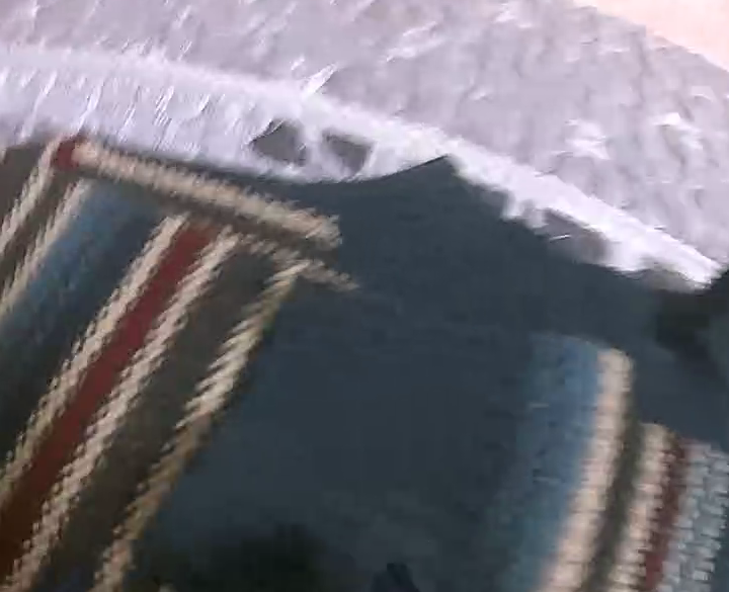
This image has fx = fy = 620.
Query: depth of the point at [591, 168]
a. 456 mm
b. 250 mm
c. 137 mm
Result: b. 250 mm
Query: How far into the scene is the point at [330, 119], counting from the camera?
a. 1445 mm
b. 449 mm
c. 251 mm
d. 806 mm
Result: c. 251 mm
Query: Determine the additional camera distance of the point at [488, 13] over the point at [30, 264].
a. 41 mm
b. 88 mm
c. 186 mm
Result: b. 88 mm
Query: hey which is further back, the point at [355, 320] or the point at [569, 18]
a. the point at [355, 320]
b. the point at [569, 18]
Result: b. the point at [569, 18]
